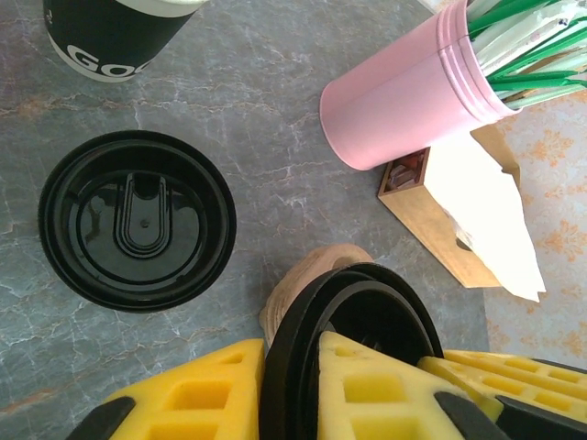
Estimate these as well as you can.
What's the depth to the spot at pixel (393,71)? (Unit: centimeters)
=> approximately 30.4 cm
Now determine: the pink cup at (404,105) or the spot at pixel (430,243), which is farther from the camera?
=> the spot at pixel (430,243)
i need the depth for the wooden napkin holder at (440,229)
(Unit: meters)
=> approximately 0.409 m
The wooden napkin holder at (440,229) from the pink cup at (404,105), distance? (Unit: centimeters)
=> approximately 16.7 cm
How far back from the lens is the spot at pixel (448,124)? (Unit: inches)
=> approximately 11.9 in
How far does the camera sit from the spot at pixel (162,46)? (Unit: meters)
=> approximately 0.223 m
